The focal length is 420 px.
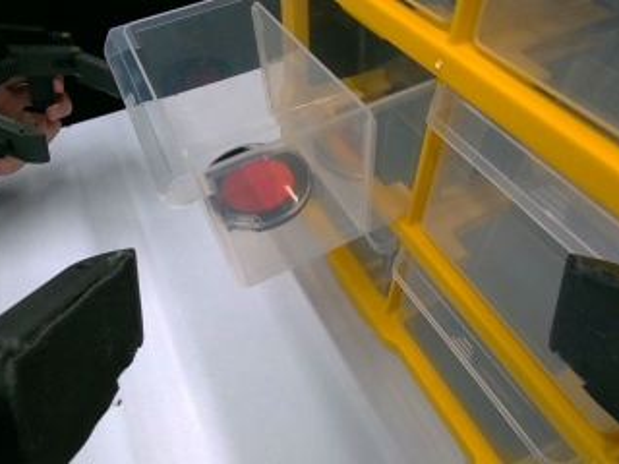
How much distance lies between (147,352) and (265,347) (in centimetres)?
8.7

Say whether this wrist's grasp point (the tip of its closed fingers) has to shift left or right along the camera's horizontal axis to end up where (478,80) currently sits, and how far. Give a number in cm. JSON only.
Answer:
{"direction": "right", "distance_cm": 4.7}

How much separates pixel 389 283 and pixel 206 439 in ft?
0.513

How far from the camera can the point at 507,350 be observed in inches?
7.01

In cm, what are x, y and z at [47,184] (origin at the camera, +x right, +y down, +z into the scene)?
(-26.3, -4.8, 41.7)

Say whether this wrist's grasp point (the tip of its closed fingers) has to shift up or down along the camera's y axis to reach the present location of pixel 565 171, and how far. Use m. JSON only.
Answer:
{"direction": "up", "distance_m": 0.024}

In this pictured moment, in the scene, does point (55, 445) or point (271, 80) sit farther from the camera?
point (271, 80)

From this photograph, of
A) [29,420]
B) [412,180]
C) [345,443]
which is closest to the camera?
[29,420]

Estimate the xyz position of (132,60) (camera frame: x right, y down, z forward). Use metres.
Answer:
(-0.079, -0.077, 0.187)

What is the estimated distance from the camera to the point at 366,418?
27.3cm

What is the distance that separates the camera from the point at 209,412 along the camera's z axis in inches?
10.93

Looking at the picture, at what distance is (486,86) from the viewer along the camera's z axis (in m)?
0.133

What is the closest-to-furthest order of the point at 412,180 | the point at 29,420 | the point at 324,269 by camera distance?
the point at 29,420, the point at 412,180, the point at 324,269

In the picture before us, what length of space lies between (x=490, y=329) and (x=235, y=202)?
0.404 feet

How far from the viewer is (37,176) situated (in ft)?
1.390

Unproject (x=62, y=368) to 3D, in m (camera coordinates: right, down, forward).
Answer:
(-0.038, 0.021, 0.063)

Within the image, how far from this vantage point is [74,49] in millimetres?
326

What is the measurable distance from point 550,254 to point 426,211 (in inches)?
2.59

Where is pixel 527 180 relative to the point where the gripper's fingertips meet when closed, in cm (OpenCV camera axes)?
(6.1, -2.2, 1.9)

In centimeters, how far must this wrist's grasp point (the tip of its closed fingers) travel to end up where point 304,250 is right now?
8.6

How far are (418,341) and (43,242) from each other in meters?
0.329

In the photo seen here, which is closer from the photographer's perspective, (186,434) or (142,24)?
(142,24)

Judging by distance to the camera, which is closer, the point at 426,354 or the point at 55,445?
the point at 55,445

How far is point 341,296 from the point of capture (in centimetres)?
32.9

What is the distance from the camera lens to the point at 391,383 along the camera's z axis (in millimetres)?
287

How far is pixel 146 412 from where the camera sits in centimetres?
27.9

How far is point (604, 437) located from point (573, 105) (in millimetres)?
121
